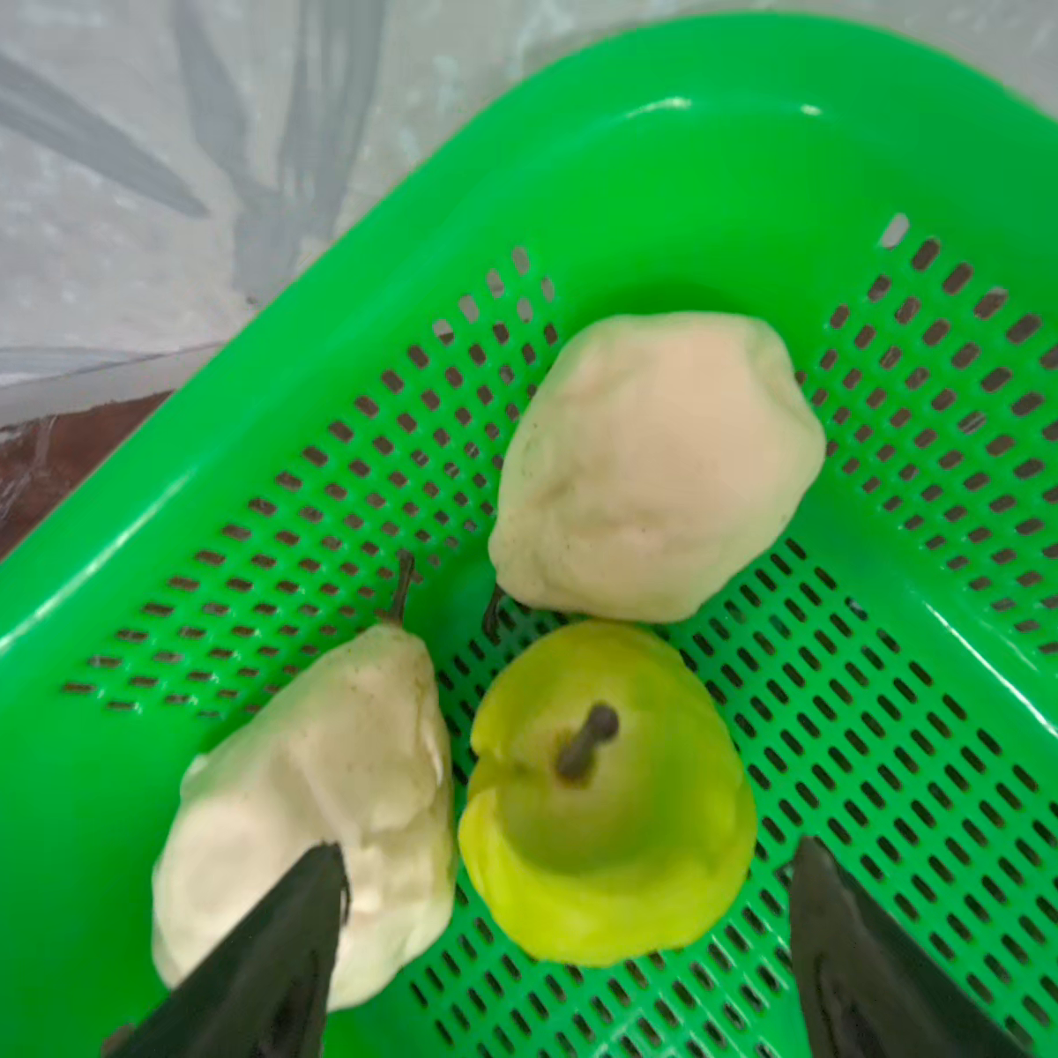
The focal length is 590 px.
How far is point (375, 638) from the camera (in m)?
0.149
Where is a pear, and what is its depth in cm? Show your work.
Pixel: (607, 831)
Endpoints: (463, 859), (728, 739)
Span in the image = √((728 - 463)² + (859 - 739)²) = 291 px
Physical span ≈ 6.6 cm
Distance from the camera = focal length · physical span / span in the image = 590 · 6.6 / 291 = 13.4 cm
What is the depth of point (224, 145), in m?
0.175
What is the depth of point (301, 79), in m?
0.160
